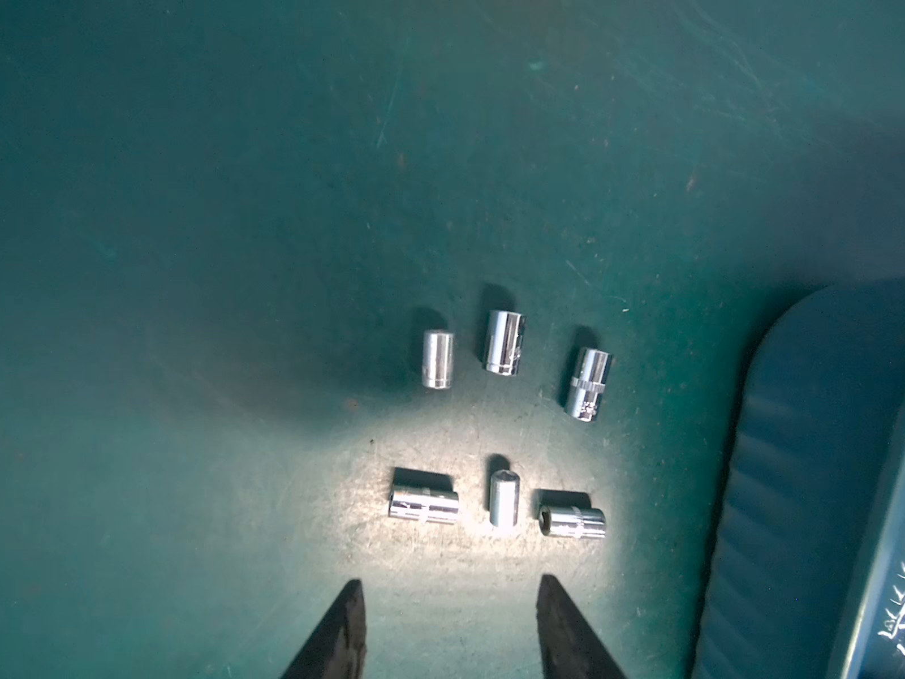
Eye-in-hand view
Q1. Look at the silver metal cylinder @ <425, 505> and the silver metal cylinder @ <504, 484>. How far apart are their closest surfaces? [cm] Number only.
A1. 1.3

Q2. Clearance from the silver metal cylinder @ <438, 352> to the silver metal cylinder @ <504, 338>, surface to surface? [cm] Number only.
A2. 1.2

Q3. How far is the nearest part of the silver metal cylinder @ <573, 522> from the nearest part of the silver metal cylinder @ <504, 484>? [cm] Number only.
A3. 1.3

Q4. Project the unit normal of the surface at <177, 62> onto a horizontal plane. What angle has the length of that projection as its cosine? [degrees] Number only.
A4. 90

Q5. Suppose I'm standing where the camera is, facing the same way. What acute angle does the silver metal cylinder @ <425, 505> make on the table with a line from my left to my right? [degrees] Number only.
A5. 11

